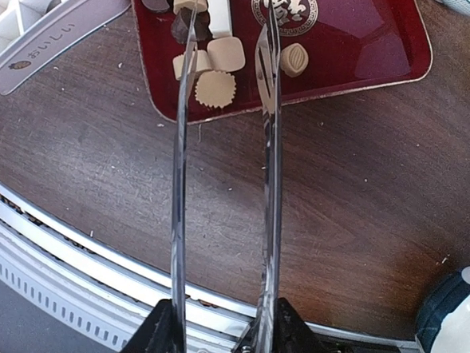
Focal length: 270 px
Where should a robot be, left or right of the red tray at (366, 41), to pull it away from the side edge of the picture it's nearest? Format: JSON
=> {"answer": "left"}
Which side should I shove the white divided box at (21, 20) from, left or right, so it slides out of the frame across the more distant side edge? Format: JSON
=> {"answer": "left"}
